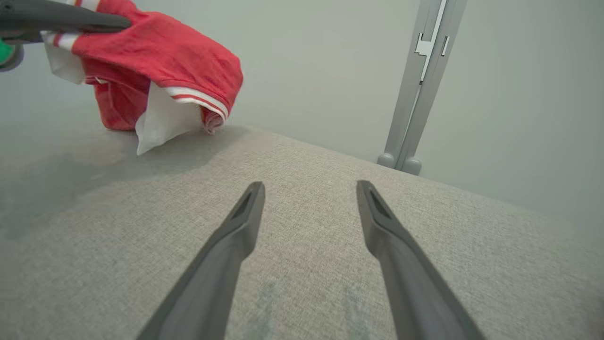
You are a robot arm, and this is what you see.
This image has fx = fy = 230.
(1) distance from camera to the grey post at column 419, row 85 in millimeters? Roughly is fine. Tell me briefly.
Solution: Maybe 439 mm.
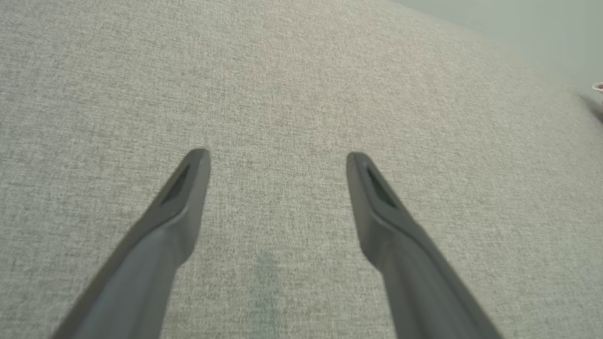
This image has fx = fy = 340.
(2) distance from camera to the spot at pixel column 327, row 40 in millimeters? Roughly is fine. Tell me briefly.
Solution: Maybe 243 mm.
